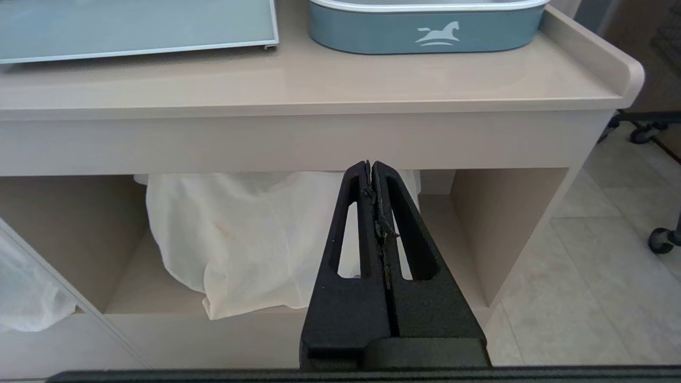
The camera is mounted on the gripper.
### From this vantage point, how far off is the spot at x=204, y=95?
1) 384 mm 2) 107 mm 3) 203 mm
1

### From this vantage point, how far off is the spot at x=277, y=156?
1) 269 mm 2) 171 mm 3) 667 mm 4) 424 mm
4

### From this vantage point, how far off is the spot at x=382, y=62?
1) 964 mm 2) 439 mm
2

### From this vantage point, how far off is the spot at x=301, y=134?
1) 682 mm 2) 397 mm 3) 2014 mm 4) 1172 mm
2

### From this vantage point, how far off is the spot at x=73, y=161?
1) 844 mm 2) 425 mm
2

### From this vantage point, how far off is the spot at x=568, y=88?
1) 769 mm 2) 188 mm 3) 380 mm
3

